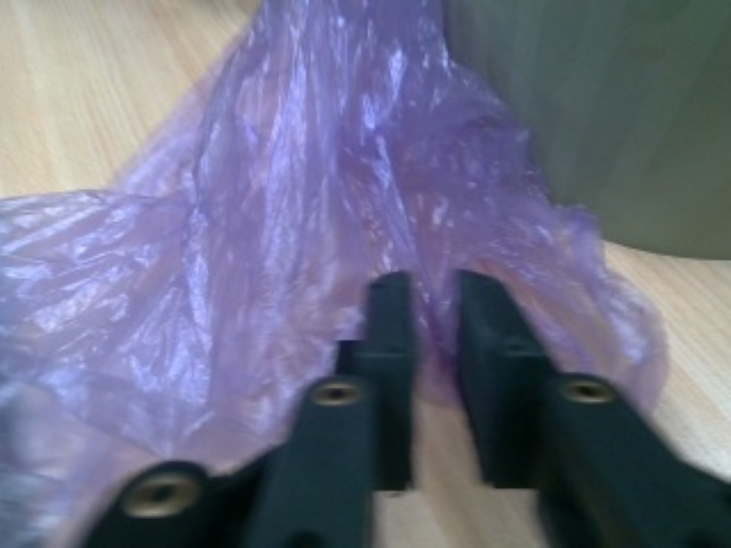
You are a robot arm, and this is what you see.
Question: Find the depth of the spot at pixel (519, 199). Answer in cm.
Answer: 15.7 centimeters or so.

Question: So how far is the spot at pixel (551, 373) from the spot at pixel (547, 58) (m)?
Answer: My estimate is 0.090 meters.

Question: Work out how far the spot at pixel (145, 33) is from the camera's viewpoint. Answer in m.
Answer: Close to 0.246 meters.

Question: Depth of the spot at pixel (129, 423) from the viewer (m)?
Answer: Approximately 0.103 meters.

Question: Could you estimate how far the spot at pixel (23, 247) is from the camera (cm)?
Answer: Around 14.7 centimeters.

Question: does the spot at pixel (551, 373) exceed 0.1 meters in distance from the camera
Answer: No.

